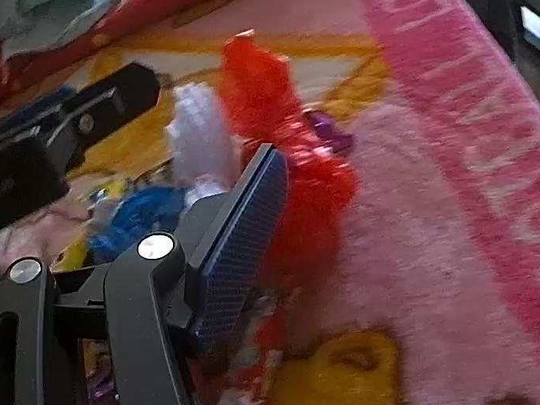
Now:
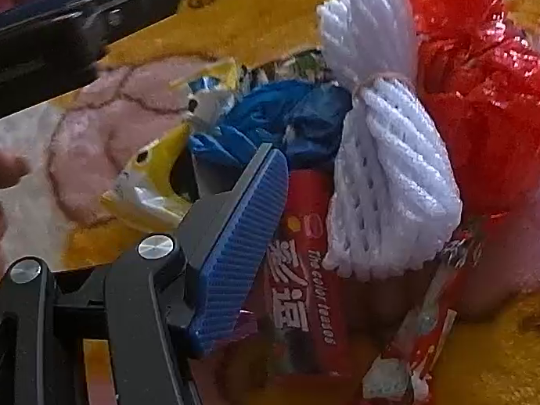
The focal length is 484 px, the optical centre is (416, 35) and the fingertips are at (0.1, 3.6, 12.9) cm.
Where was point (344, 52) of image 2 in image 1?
[181, 162]
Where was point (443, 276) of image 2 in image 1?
[255, 325]
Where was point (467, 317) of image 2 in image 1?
[291, 354]
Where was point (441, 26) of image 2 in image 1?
[253, 129]
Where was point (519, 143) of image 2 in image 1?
[304, 218]
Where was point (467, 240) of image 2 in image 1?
[271, 296]
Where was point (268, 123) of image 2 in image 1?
[142, 222]
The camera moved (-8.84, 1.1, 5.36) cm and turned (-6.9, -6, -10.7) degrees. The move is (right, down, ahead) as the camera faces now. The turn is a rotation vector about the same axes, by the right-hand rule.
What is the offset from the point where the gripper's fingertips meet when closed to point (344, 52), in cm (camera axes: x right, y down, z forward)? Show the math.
Same point in image 1: (181, 162)
Lens distortion: too large to triangulate
Estimated depth ≈ 22.4 cm
Right of the camera = (x − centre x) × depth / focal length = (344 − 416) × 22.4 / 484 = -3.3 cm
Down from the camera = (y − centre y) × depth / focal length = (52 − 35) × 22.4 / 484 = 0.8 cm
Offset = (right, down, depth) − fingertips = (-3.3, 0.8, 22.4) − (0.1, 3.6, 12.9) = (-3.4, -2.8, 9.5) cm
Between the fingers? no
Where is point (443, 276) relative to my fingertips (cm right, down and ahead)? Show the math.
Same point in image 1: (255, 325)
Lens distortion: too large to triangulate
Estimated depth ≈ 16.3 cm
Right of the camera ≈ 1.0 cm
Down from the camera ≈ 8.9 cm
Offset = (right, down, depth) − fingertips = (1.0, 8.9, 16.3) − (0.1, 3.6, 12.9) = (0.9, 5.3, 3.4) cm
Between the fingers? no
